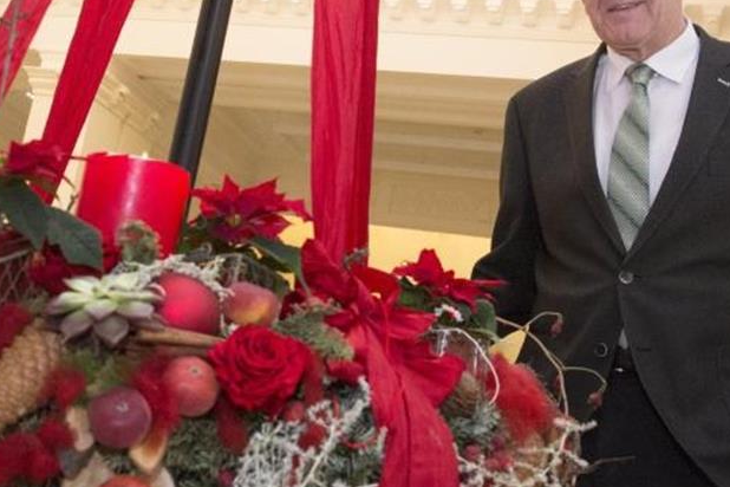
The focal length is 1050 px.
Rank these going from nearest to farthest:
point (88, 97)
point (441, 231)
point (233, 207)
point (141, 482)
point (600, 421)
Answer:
point (141, 482) → point (233, 207) → point (88, 97) → point (600, 421) → point (441, 231)

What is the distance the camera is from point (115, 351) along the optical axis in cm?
73

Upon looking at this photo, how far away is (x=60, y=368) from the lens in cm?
71

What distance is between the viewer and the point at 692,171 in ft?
4.37

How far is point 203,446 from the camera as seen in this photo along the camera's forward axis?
0.73m

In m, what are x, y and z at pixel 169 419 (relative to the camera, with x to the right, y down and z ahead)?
(-0.13, 0.12, 0.69)

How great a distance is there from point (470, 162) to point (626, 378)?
26.4ft

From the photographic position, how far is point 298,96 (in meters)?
8.01

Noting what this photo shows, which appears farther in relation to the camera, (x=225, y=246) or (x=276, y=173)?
(x=276, y=173)

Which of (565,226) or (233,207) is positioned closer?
(233,207)

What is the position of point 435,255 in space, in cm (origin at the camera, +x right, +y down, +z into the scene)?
(7, 1, 106)

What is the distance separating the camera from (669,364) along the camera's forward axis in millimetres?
1277

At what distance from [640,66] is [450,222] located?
8208mm

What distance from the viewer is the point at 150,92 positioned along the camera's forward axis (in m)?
8.22

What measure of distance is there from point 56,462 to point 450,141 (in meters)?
8.15

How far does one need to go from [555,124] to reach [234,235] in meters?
0.73

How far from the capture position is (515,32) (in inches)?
269

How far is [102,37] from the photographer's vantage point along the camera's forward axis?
1114 millimetres

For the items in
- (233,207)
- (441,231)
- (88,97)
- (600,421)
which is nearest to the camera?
(233,207)

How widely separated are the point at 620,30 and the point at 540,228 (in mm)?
300

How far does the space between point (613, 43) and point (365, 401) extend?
85 cm

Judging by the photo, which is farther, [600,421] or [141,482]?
[600,421]

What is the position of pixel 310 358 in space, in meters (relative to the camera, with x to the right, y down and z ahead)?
(-0.04, 0.08, 0.75)
